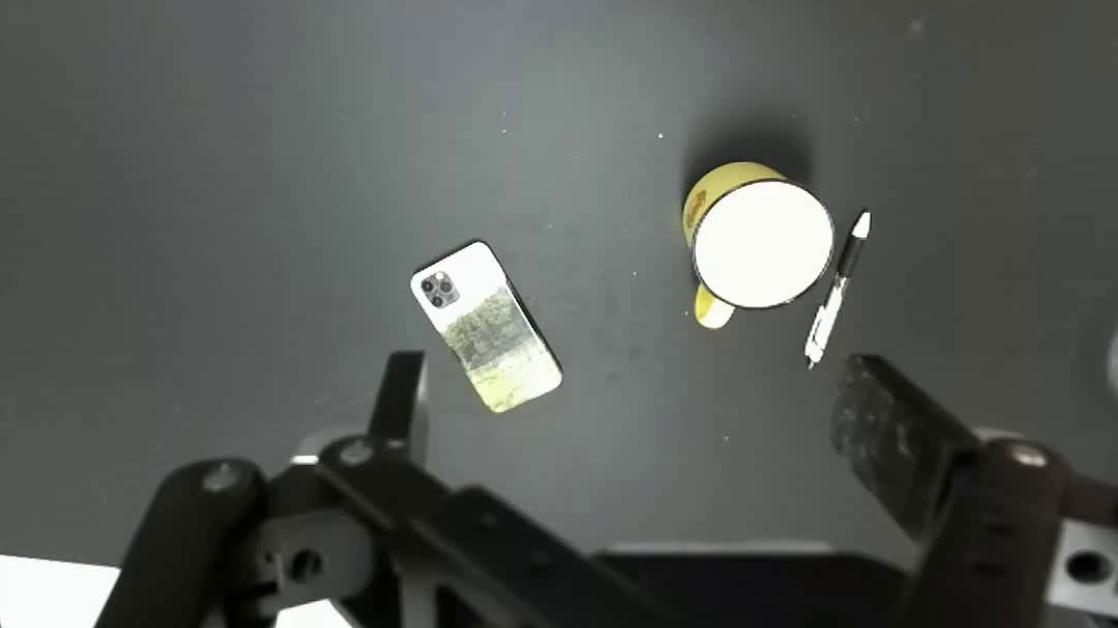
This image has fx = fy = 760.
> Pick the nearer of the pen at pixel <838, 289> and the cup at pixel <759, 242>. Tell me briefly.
Going with the cup.
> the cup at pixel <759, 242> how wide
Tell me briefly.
Approximately 98 millimeters.
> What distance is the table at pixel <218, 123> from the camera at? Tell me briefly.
About 613 millimeters.
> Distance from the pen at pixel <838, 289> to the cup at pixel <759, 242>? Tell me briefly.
Just about 142 millimeters.
